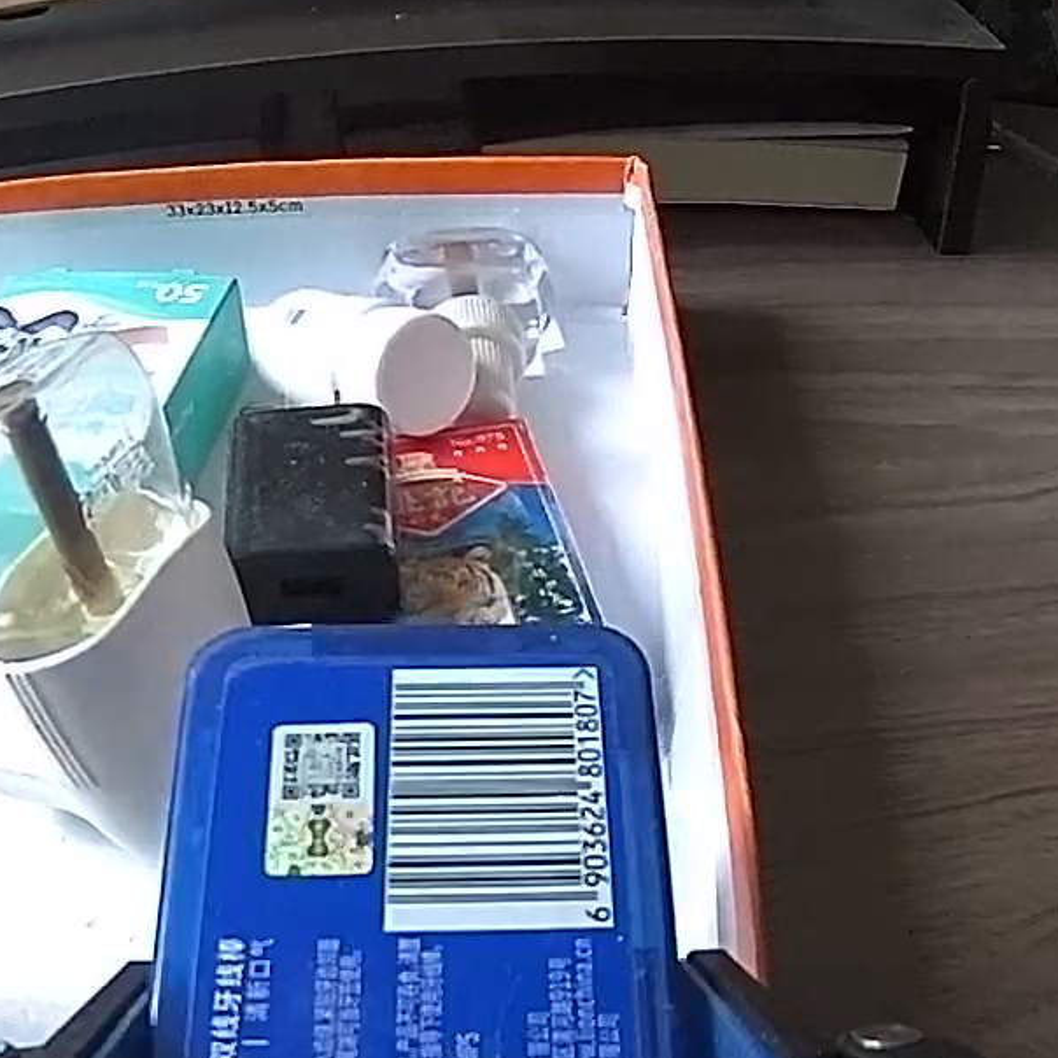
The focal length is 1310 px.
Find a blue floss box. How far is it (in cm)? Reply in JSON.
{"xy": [412, 953], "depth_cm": 12.5}
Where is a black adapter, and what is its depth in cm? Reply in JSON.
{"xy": [307, 522], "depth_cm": 25.8}
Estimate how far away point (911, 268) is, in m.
0.40
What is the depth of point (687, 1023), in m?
0.12
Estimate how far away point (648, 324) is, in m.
0.31
